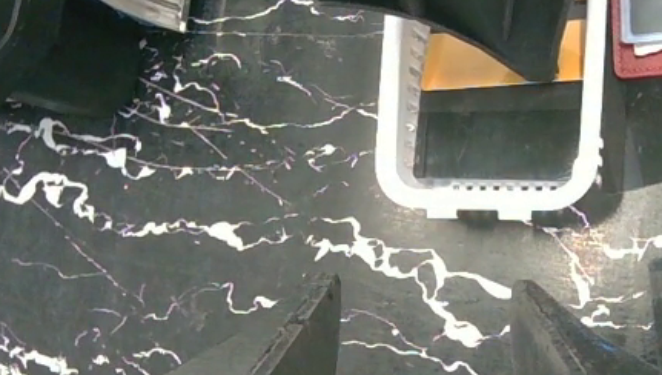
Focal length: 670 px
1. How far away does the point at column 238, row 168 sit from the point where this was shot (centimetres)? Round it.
~42 cm
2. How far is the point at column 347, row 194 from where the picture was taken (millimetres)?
~380 mm
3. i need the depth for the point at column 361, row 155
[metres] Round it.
~0.38 m
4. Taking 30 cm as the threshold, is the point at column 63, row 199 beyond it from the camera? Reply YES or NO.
YES
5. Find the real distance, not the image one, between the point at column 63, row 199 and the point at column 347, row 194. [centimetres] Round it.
~23 cm
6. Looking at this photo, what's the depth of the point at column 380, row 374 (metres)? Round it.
~0.35 m
